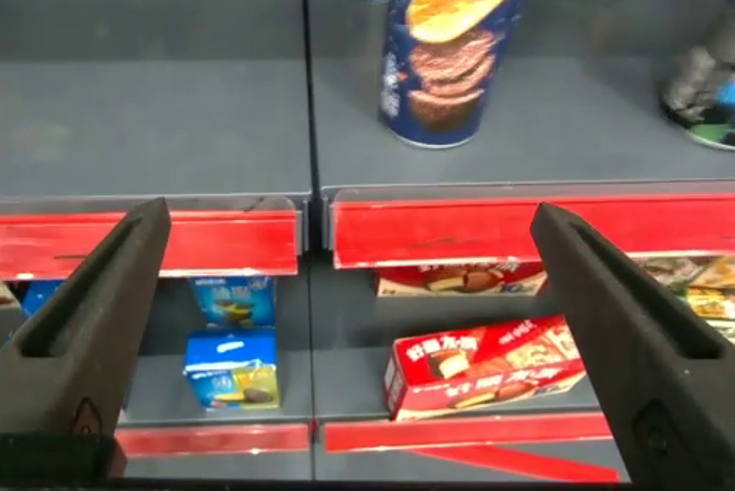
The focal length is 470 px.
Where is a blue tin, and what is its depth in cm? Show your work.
Pixel: (233, 297)
Opposite edges: (197, 301), (274, 301)
Apparent size = 274 − 197 = 77 px
Actual size ≈ 10.0 cm
Distance from the camera = focal length × actual size / apparent size = 470 × 10.0 / 77 = 61.0 cm
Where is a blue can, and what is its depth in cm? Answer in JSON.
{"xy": [453, 10], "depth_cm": 23.1}
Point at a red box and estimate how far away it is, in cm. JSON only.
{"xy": [514, 278], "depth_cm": 66.4}
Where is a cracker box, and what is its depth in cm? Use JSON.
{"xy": [459, 370], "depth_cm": 51.8}
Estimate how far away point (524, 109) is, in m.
0.324
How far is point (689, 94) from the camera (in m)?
0.294
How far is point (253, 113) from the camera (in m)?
0.320
